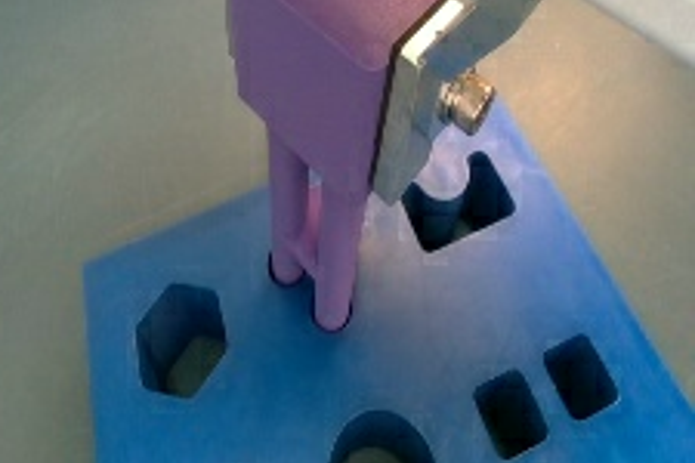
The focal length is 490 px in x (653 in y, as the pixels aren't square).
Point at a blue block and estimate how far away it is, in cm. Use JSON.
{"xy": [545, 439], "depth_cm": 18.9}
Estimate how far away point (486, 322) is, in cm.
20.9
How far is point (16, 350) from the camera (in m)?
0.272
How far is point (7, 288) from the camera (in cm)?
28.9
